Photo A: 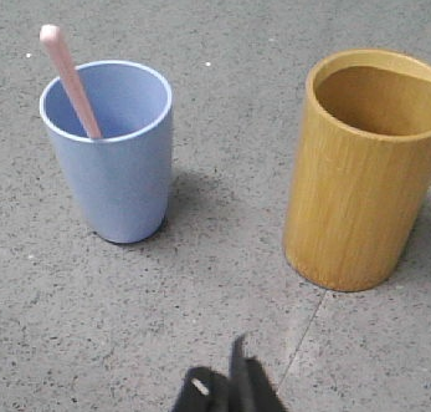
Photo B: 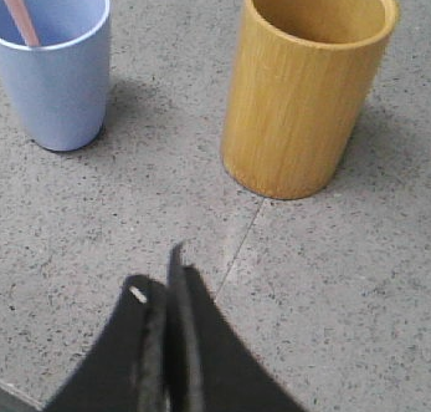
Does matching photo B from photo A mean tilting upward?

no

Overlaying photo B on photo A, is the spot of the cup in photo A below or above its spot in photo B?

below

